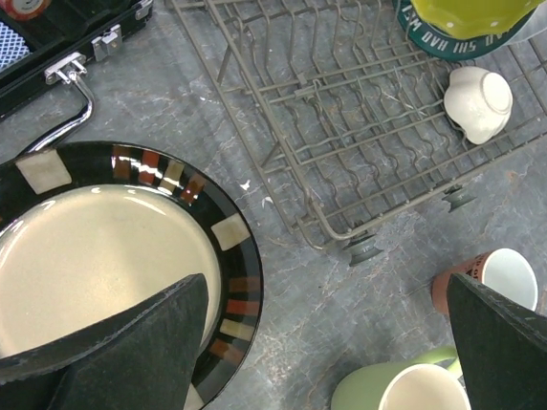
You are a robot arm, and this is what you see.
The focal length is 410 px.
### Which side edge, left or right, would the light-green mug seen at (x=401, y=403) leave the frame through if it took the shortest horizontal path out?
1. right
2. left
1

### Which side of the light-green mug seen at (x=401, y=403) do I put my fingers on to slide it farther from the gripper, right or left, in the camera view?
1. left
2. right
1

